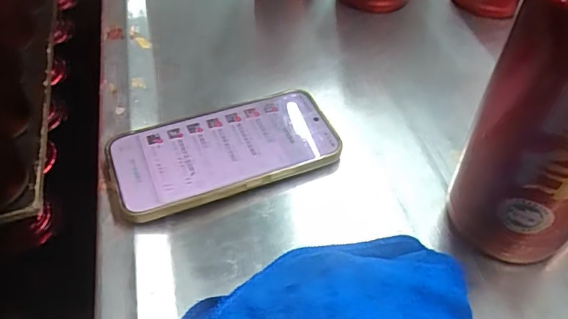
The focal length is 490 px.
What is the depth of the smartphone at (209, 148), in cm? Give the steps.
Edges: (107, 189), (331, 124)
Physical size across the view ≈ 16.7 cm
Apparent size = √((331 - 107)² + (189 - 124)²) = 233 px
Distance from the camera = focal length · physical size / apparent size = 490 · 16.7 / 233 = 35.1 cm
